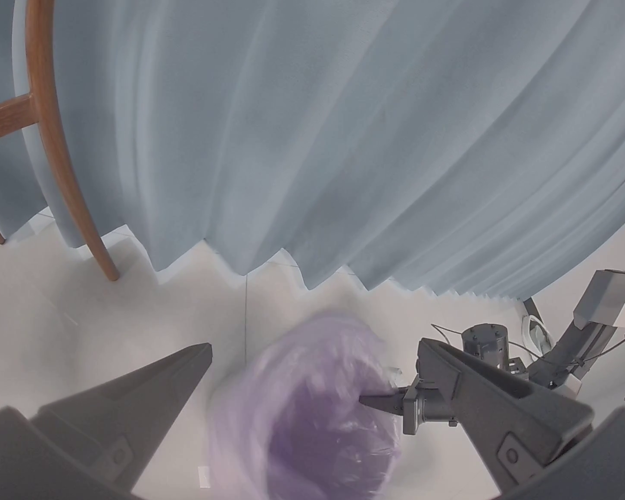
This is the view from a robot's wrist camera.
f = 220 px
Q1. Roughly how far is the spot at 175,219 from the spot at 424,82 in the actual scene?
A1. around 47.6 centimeters

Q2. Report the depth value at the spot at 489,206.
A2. around 47.5 centimeters

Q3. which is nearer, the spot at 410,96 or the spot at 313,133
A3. the spot at 313,133

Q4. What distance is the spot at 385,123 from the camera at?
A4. around 33.4 centimeters

